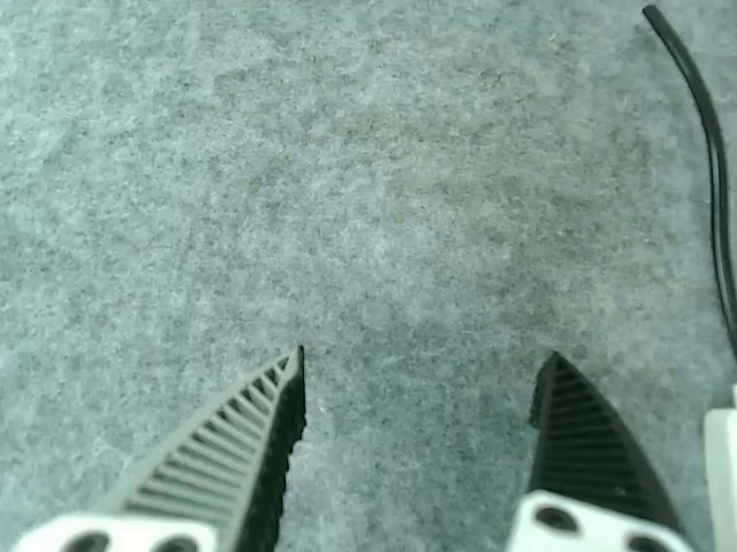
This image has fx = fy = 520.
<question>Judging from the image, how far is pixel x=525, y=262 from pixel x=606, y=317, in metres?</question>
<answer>My estimate is 0.025 metres.</answer>
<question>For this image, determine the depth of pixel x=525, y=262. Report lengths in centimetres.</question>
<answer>The camera is 14.3 centimetres from pixel x=525, y=262.</answer>
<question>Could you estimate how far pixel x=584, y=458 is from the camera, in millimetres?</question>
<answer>87 millimetres or so.</answer>
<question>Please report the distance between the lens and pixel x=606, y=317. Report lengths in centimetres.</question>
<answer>Close to 14.0 centimetres.</answer>
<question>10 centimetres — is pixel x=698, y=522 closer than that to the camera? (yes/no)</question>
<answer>No.</answer>
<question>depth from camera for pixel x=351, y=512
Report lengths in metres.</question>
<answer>The camera is 0.130 metres from pixel x=351, y=512.</answer>
